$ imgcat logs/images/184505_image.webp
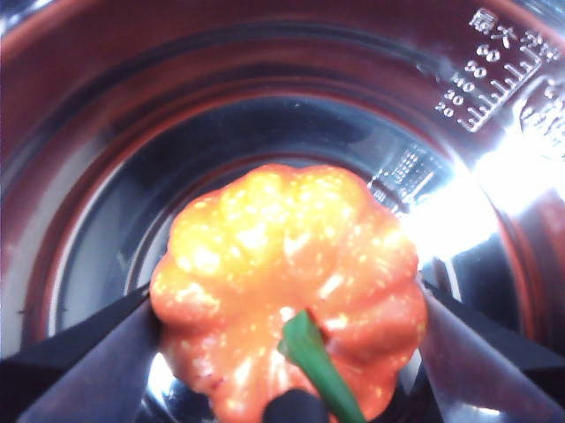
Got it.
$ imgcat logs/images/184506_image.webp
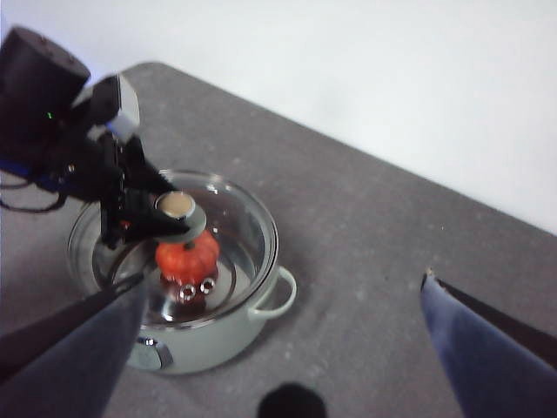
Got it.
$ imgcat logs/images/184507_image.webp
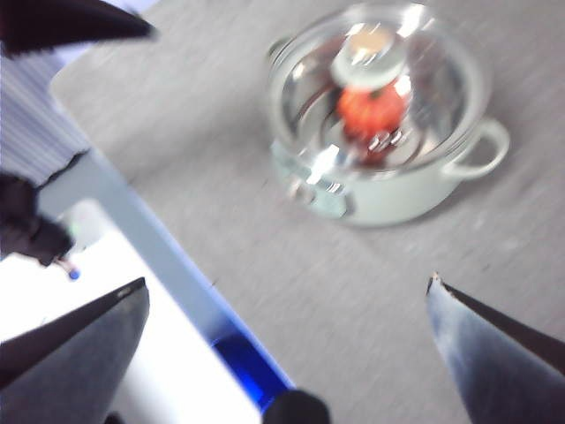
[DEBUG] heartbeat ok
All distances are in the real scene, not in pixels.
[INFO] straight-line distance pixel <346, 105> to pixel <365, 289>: 22.6 centimeters.
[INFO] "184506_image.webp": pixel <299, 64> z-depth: 83.0 centimeters.
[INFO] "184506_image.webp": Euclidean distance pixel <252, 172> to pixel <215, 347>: 40.1 centimeters.
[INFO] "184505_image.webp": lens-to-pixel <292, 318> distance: 10.4 centimeters.
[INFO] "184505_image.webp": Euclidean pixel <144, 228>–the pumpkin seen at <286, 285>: 9.5 centimeters.
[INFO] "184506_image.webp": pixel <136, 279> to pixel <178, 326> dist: 31.0 centimeters.
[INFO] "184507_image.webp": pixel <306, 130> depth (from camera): 54.3 centimeters.
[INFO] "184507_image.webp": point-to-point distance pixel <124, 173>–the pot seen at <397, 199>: 42.8 centimeters.
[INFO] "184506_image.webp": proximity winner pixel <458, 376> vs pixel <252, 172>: Pixel <458, 376>.
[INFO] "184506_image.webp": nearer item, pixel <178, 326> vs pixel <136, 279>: Pixel <136, 279>.
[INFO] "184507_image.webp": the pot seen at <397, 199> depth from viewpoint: 42.5 centimeters.
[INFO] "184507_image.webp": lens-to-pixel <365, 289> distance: 47.8 centimeters.
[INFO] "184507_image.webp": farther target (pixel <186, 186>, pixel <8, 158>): Pixel <8, 158>.
